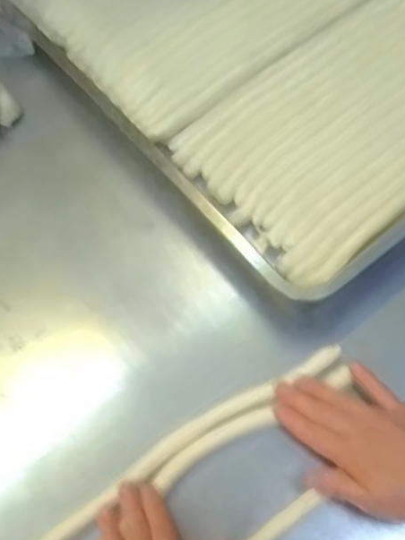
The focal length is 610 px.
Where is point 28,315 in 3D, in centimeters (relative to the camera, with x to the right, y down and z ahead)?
(-16.0, 4.6, 59.4)

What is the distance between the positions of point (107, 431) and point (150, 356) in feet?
0.256

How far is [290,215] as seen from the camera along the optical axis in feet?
2.003

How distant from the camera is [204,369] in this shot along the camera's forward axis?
1.822 ft

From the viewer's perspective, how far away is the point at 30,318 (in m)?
0.592

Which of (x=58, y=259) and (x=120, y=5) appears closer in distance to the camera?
(x=58, y=259)

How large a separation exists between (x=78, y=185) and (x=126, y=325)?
0.554 feet

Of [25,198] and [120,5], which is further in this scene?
[120,5]

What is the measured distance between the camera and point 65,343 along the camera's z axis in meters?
0.577

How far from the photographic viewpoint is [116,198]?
65.3cm

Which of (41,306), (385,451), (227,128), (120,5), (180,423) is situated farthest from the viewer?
(120,5)

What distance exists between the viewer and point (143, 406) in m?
0.539

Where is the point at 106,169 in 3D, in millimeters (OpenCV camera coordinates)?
(-96, -98, 673)

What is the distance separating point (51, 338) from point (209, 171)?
0.742 feet

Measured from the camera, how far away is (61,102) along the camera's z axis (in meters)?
0.728

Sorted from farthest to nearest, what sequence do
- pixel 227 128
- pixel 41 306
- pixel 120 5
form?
pixel 120 5 > pixel 227 128 > pixel 41 306

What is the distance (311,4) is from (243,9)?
0.075 meters

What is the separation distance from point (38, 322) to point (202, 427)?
0.189 metres

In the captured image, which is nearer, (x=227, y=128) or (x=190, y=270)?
(x=190, y=270)

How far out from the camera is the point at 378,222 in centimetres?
59.6

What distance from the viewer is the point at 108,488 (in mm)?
491

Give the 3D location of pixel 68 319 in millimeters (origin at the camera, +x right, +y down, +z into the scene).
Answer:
(-123, 49, 590)

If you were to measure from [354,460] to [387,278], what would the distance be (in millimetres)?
191
